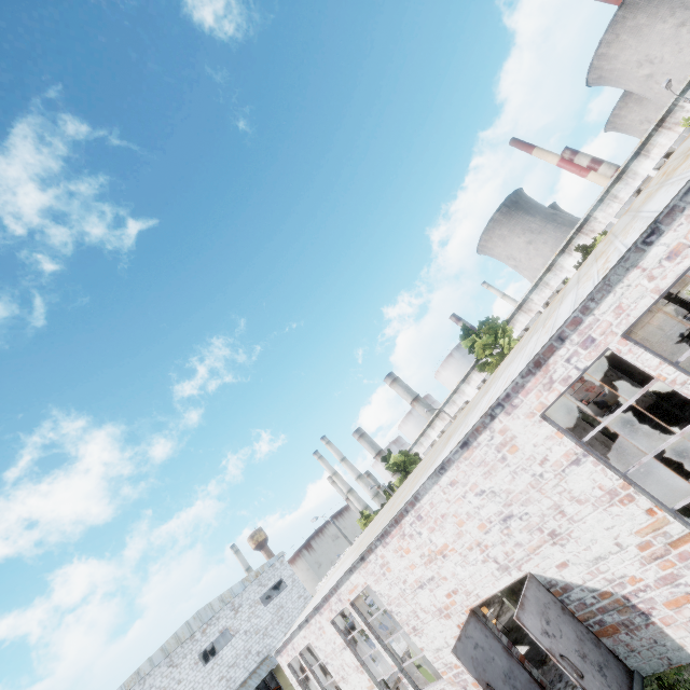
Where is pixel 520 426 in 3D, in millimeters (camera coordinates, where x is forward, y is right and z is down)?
(6848, 3477, 1616)

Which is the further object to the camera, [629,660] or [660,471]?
[660,471]

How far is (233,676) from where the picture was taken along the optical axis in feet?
96.5

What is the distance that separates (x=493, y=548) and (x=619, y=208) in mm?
35090

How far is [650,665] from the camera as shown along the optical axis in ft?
20.7

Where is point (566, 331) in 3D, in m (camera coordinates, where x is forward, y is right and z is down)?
(5.97, 3.83, -0.23)

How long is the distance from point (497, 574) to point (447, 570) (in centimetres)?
136

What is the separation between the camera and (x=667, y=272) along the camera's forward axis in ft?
16.4

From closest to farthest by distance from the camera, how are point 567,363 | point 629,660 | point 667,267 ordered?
point 667,267 → point 567,363 → point 629,660

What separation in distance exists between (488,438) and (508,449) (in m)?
0.41

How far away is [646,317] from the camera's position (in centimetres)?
2408

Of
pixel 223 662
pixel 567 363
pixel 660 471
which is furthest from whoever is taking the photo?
pixel 223 662

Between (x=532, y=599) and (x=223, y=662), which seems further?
(x=223, y=662)

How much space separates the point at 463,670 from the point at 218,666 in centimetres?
3097

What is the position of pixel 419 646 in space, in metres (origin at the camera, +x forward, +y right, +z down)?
(10.18, 2.21, 8.89)

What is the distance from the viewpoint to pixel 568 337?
5969 millimetres

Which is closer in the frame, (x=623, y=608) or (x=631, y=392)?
(x=623, y=608)

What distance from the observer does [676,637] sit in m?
5.96

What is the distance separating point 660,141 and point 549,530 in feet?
119

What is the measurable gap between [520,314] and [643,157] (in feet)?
53.2

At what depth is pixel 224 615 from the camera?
32344 mm

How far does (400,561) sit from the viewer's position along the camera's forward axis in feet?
32.4

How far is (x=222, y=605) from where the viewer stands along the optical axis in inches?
1284
